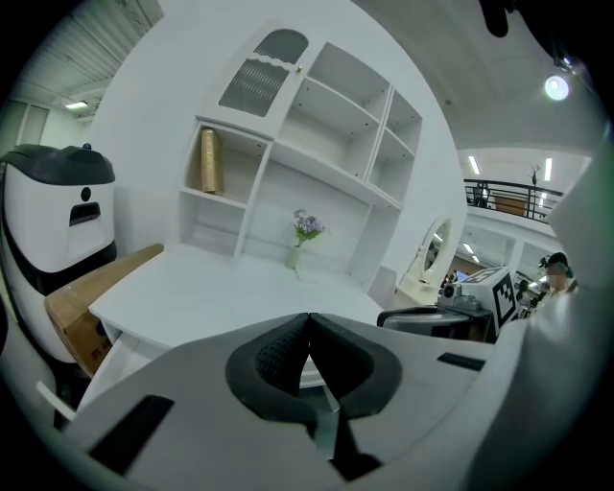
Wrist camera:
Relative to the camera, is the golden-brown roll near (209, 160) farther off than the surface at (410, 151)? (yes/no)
no
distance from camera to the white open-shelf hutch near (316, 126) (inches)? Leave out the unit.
27.3
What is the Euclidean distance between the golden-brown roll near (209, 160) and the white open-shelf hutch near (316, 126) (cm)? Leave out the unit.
61.4
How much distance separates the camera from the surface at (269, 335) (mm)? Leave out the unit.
74
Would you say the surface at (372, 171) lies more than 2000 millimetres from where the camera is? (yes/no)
no
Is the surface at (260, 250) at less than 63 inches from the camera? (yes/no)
yes
